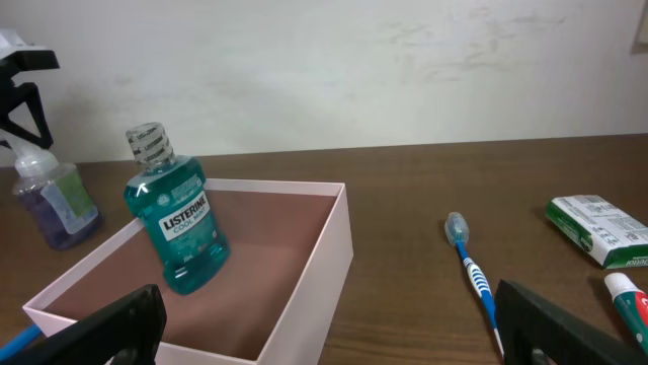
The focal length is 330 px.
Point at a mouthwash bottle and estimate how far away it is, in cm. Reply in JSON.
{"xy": [165, 197], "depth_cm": 29.8}
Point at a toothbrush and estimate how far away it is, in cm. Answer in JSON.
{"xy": [456, 223], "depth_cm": 35.8}
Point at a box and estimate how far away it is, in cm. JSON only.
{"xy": [605, 232], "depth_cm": 30.5}
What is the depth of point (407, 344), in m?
0.266
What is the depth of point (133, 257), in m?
0.313
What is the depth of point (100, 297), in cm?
28.3
